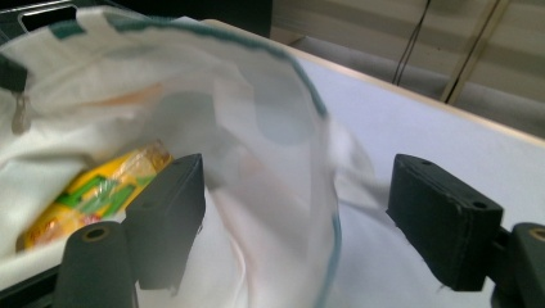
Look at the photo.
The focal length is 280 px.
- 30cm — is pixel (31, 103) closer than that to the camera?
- Yes
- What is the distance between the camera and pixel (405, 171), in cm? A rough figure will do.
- 9cm
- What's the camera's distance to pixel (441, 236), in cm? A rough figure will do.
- 7cm
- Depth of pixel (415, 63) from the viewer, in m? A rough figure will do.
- 1.37m
